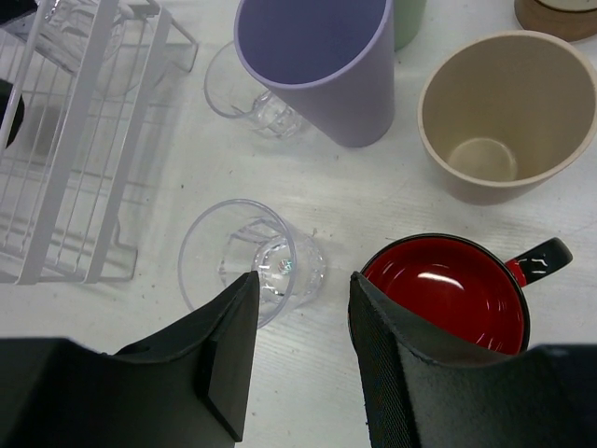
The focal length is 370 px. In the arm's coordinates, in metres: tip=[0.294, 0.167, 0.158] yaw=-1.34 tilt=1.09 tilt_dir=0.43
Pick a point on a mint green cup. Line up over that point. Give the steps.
Mint green cup: pixel (403, 37)
Going straight down, the gripper lands at: (371, 284)
Offset right in the image ≈ 0.037 m
Offset up in the image ≈ 0.188 m
Image right, in the arm's axes = (cos(yaw), sin(yaw)) = (cos(-1.34), sin(-1.34)) = (0.229, -0.973)
Image up, in the arm's axes = (-sin(yaw), cos(yaw)) = (0.973, 0.229)
Move = offset right × image right + offset up × image up = 0.037 × (0.229, -0.973) + 0.188 × (0.973, 0.229) = (0.191, 0.007) m
Goal = tip + move = (0.294, 0.167) + (0.191, 0.007) = (0.485, 0.174) m
Length of the move = √(0.191² + 0.007²) = 0.191 m
Lined up before moving (within 0.02 m)? 0.191 ≥ 0.02, so no
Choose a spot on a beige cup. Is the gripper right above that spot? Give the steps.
Beige cup: pixel (508, 106)
Going straight down, the gripper lands at: (371, 284)
Offset right in the image ≈ 0.098 m
Offset up in the image ≈ 0.104 m
Image right, in the arm's axes = (cos(yaw), sin(yaw)) = (cos(-1.34), sin(-1.34)) = (0.229, -0.973)
Image up, in the arm's axes = (-sin(yaw), cos(yaw)) = (0.973, 0.229)
Move = offset right × image right + offset up × image up = 0.098 × (0.229, -0.973) + 0.104 × (0.973, 0.229) = (0.124, -0.072) m
Goal = tip + move = (0.294, 0.167) + (0.124, -0.072) = (0.418, 0.095) m
Length of the move = √(0.124² + (-0.072)²) = 0.143 m
Lined up (within 0.02 m)? 0.143 ≥ 0.02, so no
